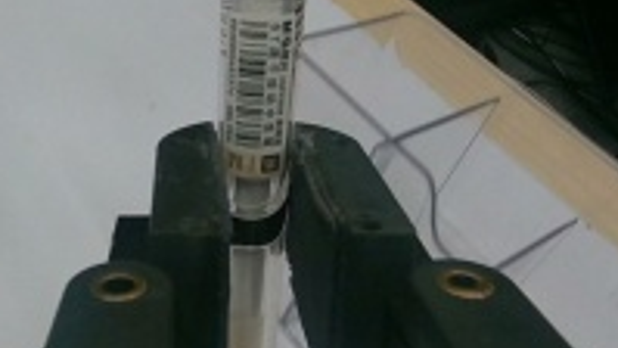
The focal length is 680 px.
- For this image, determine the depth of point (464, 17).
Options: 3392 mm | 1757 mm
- 1757 mm
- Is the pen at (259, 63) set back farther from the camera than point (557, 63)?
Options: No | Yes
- No
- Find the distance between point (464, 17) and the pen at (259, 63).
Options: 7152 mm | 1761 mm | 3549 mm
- 1761 mm
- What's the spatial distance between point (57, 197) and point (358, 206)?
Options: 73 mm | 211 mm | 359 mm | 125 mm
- 211 mm
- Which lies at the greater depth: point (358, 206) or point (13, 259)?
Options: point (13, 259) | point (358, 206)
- point (13, 259)
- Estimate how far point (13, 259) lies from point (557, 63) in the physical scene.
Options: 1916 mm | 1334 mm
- 1916 mm
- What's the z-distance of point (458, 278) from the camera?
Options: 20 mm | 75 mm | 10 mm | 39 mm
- 75 mm
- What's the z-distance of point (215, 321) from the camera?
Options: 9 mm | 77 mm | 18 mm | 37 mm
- 77 mm
